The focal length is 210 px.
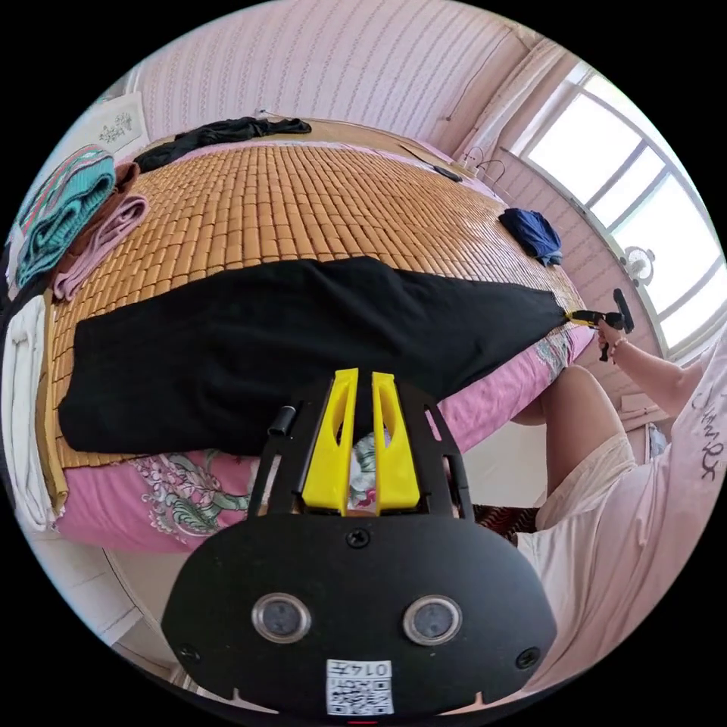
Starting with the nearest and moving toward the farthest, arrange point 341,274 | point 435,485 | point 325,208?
point 435,485, point 341,274, point 325,208

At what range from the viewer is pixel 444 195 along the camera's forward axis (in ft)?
2.026

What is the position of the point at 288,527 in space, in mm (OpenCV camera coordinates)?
(-21, 43, 47)

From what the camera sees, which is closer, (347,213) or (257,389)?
(257,389)

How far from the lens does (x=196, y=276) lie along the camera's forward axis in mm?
222

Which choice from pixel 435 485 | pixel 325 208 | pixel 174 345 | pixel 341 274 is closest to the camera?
pixel 435 485

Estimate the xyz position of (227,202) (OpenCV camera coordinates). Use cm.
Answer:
(-27.6, -33.6, 29.1)

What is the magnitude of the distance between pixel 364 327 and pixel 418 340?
3.04 inches

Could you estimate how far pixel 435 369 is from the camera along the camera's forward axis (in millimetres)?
276

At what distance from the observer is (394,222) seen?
16.34 inches

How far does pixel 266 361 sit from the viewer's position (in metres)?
0.209

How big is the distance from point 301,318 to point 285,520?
0.226 m

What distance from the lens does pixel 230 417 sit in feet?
0.592

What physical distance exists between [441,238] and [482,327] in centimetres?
27.3

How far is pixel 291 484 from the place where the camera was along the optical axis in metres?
0.063

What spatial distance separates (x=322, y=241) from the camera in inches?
12.23

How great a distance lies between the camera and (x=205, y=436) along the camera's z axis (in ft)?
0.549

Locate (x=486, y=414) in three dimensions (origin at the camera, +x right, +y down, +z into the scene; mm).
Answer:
(193, 70, 304)

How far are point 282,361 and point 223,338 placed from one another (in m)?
0.071

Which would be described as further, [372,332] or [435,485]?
[372,332]

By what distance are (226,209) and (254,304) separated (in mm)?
273

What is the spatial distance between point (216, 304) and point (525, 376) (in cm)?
52.7

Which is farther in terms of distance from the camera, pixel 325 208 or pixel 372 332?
pixel 325 208
